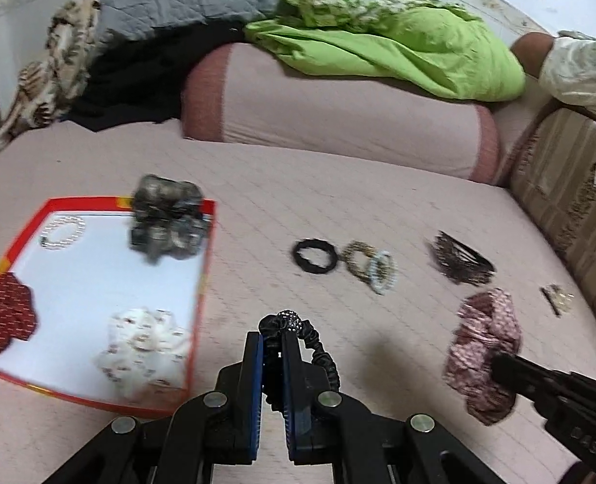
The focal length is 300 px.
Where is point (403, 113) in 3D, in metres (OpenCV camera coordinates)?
(0.239, -0.291, 0.598)

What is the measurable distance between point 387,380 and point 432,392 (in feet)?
0.17

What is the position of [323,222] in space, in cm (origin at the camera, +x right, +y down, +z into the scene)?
(3.5, -2.8, 41.6)

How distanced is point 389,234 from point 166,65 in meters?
0.59

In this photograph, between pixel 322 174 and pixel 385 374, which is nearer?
pixel 385 374

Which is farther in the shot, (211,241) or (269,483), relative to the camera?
(211,241)

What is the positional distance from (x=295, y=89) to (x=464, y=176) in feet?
1.54

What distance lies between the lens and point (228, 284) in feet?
1.00

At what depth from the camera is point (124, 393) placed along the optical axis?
0.17 meters

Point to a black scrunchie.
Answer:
[299,342]

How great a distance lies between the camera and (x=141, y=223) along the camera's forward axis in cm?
29.1

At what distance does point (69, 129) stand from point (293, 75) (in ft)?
1.79

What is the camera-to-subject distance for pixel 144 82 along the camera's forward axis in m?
0.55

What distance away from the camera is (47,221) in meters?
0.31

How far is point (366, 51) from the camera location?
52.6cm

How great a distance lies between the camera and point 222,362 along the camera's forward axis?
0.782 feet

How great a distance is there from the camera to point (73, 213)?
0.33 meters

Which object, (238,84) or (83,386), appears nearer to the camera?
(83,386)
